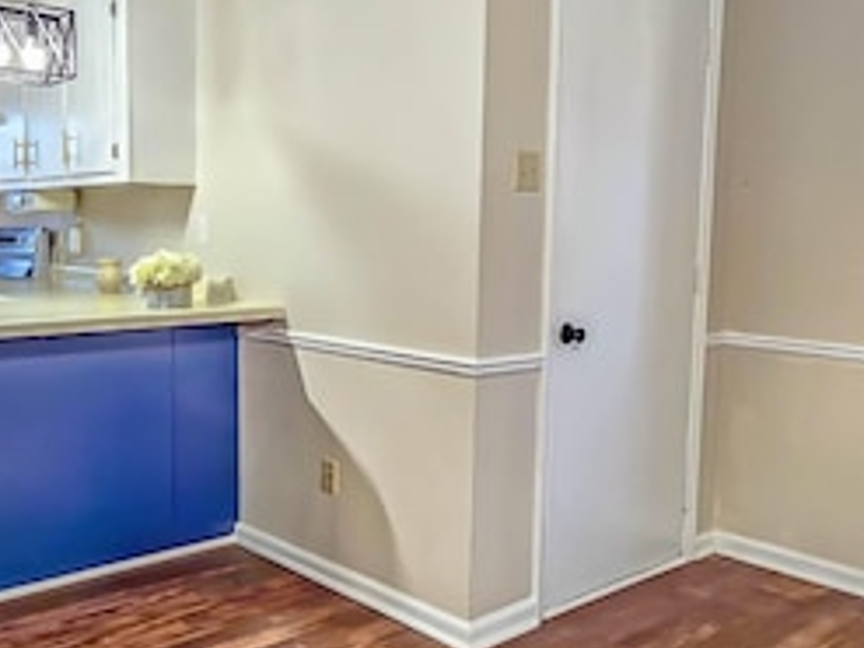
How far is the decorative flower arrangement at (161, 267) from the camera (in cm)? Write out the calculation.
Endpoints: (128, 271), (202, 268)
Real size: about 25.2 cm
Size in the image = sqrt((202 - 128)^2 + (271 - 268)^2) = 74 px
Focal length: about 990 px
Distance from the camera = focal length * real size / size in the image = 990 * 25.2 / 74 = 337.1 cm
